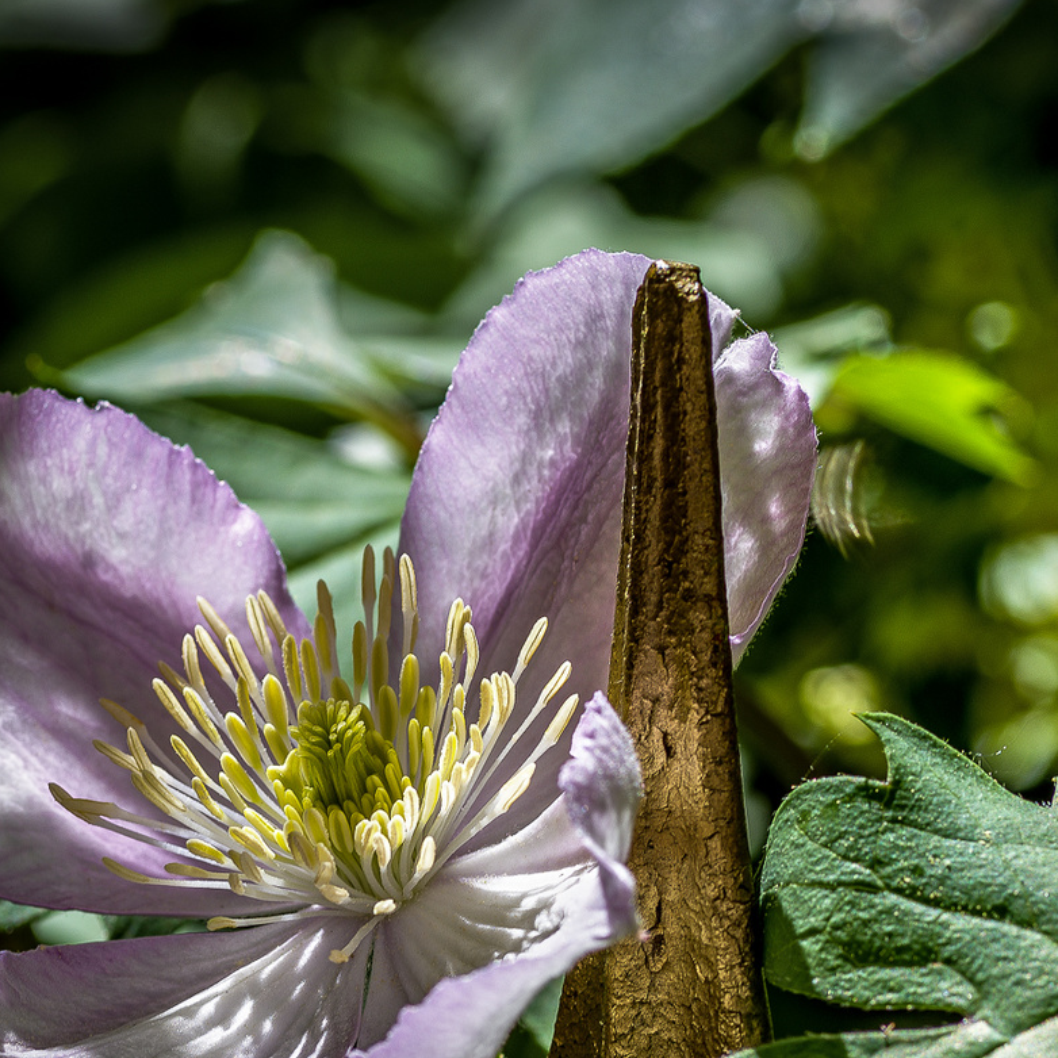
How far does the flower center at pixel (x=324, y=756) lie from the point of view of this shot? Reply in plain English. The depth is 0.139 meters.
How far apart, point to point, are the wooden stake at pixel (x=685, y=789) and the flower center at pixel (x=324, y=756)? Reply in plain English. That's roughly 0.033 meters.
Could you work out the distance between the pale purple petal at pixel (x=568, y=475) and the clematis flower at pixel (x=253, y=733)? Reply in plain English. About 0.027 meters apart.
